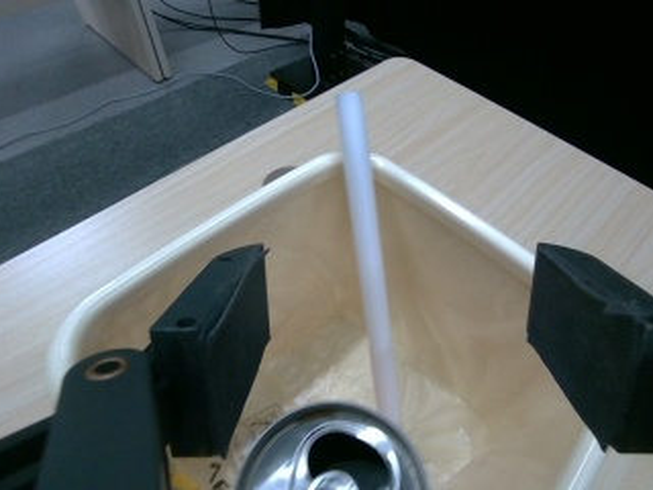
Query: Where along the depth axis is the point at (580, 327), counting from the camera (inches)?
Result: roughly 3 inches
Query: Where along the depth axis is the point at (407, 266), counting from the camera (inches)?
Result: roughly 9 inches
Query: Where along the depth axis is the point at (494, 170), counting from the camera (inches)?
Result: roughly 16 inches
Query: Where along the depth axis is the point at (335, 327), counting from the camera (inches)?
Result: roughly 12 inches
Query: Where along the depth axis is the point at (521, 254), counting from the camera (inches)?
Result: roughly 7 inches
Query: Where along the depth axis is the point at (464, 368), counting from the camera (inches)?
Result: roughly 10 inches
